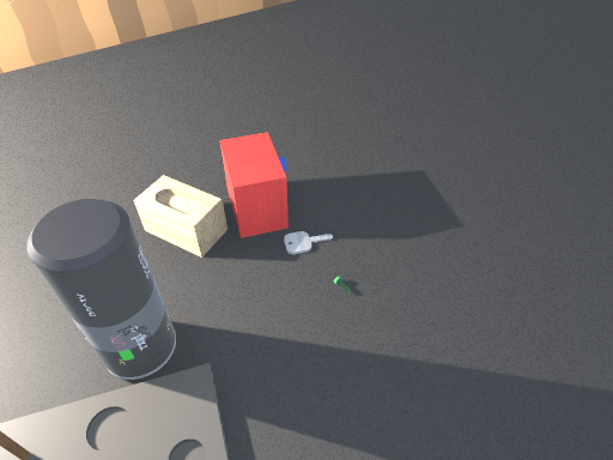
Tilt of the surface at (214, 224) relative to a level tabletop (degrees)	90
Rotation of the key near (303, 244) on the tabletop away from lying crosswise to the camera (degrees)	13
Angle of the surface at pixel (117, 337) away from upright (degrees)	0
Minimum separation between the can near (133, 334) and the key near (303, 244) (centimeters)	11.7
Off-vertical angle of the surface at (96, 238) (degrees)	90
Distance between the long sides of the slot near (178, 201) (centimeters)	1.9
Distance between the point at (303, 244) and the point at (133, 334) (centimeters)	17.2
